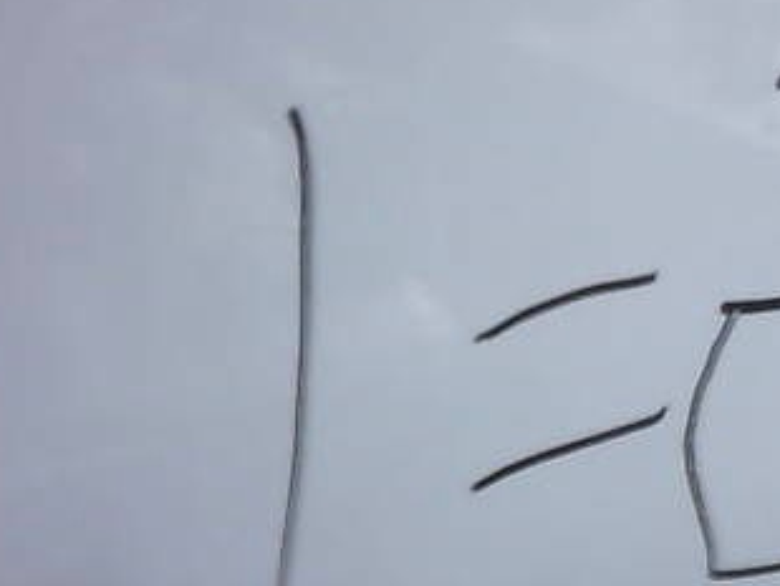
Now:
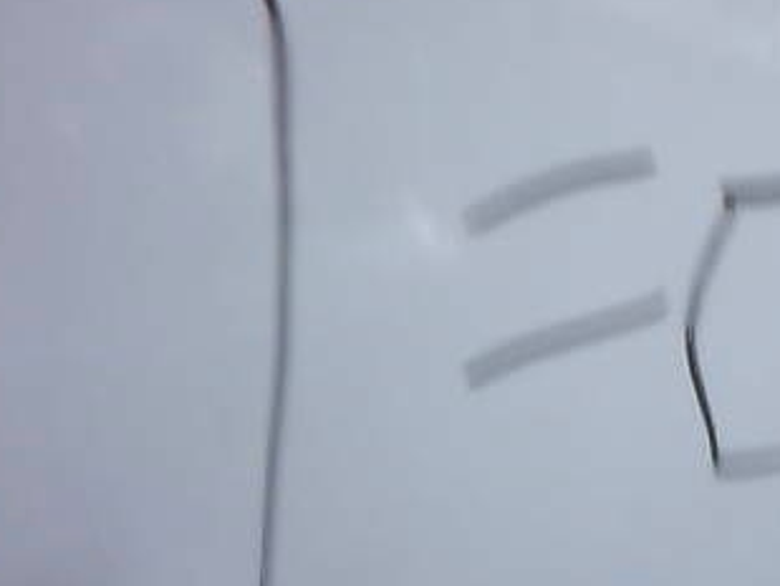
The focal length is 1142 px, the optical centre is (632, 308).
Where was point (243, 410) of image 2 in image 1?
[254, 515]
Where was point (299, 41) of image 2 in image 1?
[321, 161]
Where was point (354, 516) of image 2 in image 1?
out of view
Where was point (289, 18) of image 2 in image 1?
[314, 139]
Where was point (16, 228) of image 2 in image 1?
[43, 341]
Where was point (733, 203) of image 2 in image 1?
[731, 309]
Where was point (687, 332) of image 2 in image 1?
[688, 433]
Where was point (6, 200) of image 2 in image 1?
[35, 314]
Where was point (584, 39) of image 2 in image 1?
[591, 155]
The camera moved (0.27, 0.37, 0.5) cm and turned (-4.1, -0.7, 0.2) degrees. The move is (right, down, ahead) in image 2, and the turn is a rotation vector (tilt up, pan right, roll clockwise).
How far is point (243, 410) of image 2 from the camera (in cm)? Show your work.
In image 1: (254, 515)
Lens distortion: small
Without the rotation = (254, 515) rotated by (4.1, 0.7, -0.2) degrees = (274, 432)
Disparity in x = 274 - 243 = 31 px
Pixels from centre = 274 - 632 = -358 px
Depth = (focal length * move right - pixels from centre * move ahead) / disparity = (1142 * 0.27 - (-358) * 0.5) / 31 = (308.34 - (-179)) / 31 = 487.34 / 31 = 15.7 cm
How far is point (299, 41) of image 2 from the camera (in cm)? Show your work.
In image 1: (321, 161)
Lens distortion: small
Without the rotation = (321, 161) rotated by (4.1, 0.7, -0.2) degrees = (332, 79)
Disparity in y = 79 - 41 = 38 px
Pixels from centre = 79 - 308 = -229 px
Depth = (focal length * move down - pixels from centre * move ahead) / disparity = (1142 * 0.37 - (-229) * 0.5) / 38 = (422.54 - (-114.5)) / 38 = 537.04 / 38 = 14.1 cm
